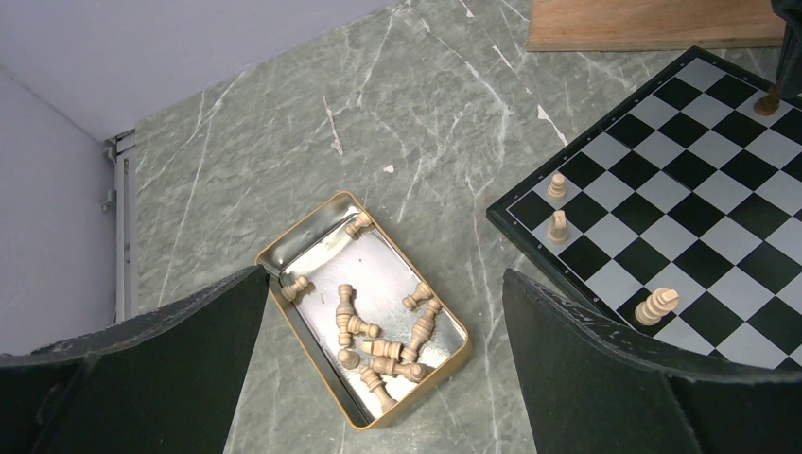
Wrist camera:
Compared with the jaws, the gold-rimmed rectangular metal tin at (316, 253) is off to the left.
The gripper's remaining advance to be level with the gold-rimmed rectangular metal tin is 6.8 in.
